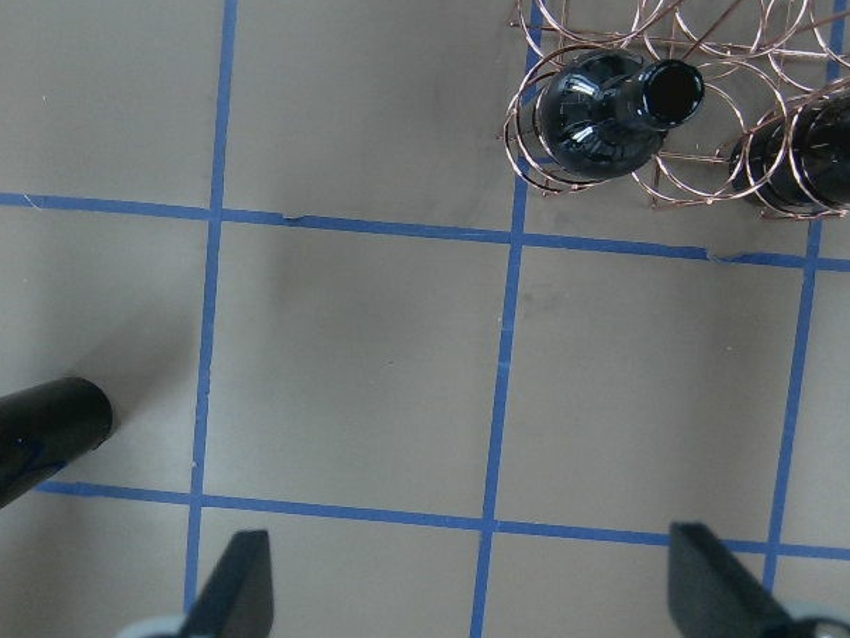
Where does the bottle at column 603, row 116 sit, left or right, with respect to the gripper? Right
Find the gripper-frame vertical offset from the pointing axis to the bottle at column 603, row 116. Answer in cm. Up 13 centimeters
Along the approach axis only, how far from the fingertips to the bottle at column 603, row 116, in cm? 20 centimeters
